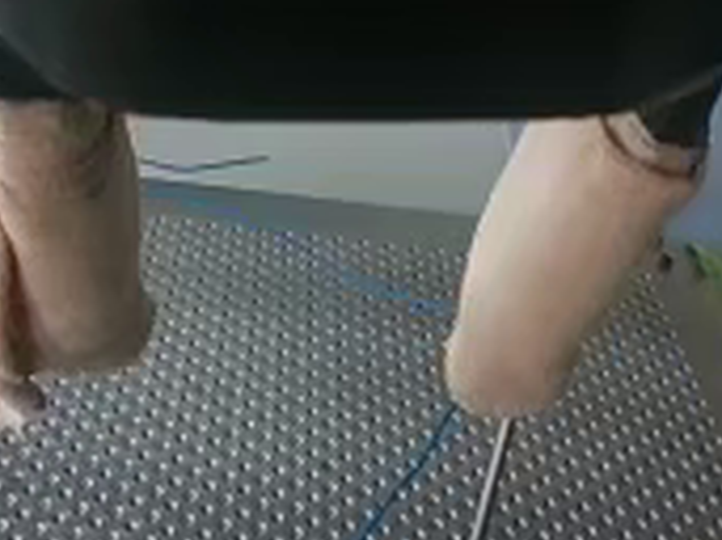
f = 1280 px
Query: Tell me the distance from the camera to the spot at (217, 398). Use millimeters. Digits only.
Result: 808
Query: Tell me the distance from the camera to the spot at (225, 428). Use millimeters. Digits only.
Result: 785
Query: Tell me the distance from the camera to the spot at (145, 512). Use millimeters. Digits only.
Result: 710
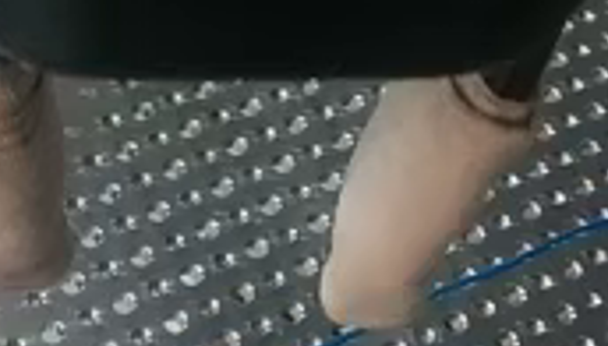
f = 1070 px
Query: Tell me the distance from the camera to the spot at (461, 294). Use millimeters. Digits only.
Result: 426
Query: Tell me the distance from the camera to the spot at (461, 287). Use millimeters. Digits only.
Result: 426
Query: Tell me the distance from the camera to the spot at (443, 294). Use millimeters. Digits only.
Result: 424
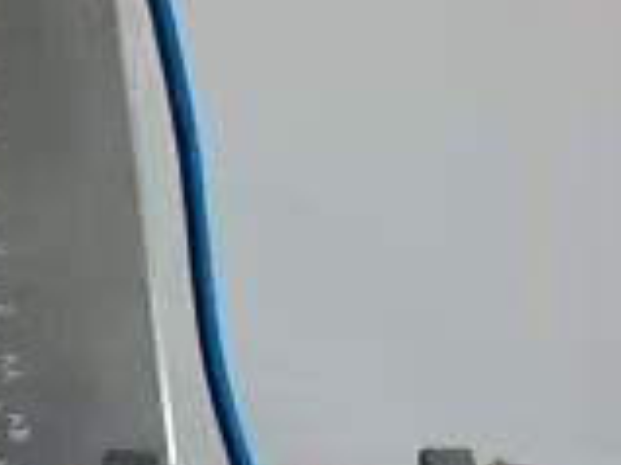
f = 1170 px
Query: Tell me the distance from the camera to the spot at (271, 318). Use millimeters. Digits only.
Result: 422
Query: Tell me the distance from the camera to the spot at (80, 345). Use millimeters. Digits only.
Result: 391
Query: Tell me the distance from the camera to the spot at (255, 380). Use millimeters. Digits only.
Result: 419
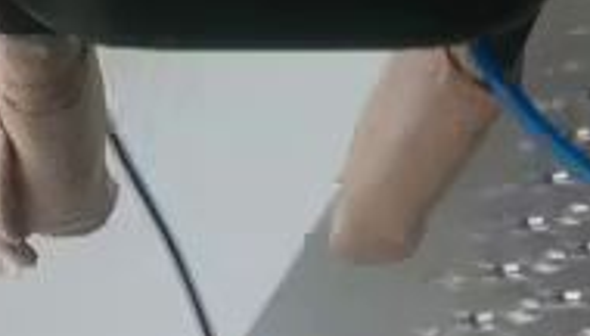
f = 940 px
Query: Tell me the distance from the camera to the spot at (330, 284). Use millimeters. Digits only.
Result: 327
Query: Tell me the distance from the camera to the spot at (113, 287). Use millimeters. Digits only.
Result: 1122
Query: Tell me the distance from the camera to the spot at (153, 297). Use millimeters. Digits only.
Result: 1112
